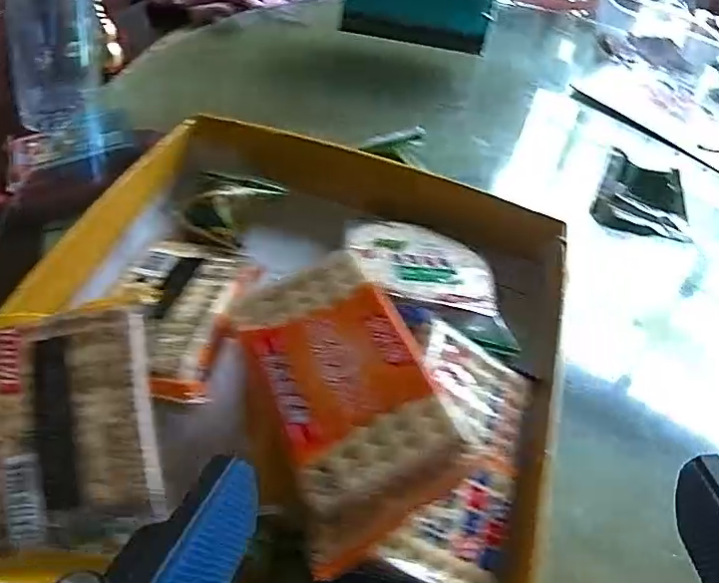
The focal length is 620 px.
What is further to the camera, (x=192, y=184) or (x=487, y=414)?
(x=192, y=184)

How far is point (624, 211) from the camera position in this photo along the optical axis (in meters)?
0.393

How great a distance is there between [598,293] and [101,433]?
0.299m

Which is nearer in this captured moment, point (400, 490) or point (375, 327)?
point (400, 490)

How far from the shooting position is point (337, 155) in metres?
0.337

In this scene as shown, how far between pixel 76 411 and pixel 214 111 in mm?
320

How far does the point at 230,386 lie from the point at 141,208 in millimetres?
124

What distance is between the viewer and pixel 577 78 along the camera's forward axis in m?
0.576

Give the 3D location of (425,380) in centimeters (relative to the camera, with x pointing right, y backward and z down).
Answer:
(2.1, -19.7, 2.9)

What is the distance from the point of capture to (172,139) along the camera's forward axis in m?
0.324

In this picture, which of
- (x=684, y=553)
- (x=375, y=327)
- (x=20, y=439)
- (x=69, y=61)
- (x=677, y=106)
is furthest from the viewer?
(x=677, y=106)

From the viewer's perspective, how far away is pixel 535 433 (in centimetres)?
23.6

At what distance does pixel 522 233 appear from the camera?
328mm

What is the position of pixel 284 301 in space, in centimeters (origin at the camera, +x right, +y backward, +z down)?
(-2.9, -23.6, 0.4)

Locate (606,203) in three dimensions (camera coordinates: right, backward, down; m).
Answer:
(0.168, -0.395, -0.062)

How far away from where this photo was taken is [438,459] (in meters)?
0.178

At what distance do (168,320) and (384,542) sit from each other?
0.392 feet

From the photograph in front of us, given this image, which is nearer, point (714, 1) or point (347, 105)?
point (347, 105)

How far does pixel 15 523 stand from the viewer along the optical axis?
0.154 meters

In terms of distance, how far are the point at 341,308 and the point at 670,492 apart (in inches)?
8.16

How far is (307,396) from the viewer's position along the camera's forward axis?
0.203 m

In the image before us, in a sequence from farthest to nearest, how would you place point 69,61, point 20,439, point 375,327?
point 69,61
point 375,327
point 20,439

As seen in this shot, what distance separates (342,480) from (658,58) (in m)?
0.661
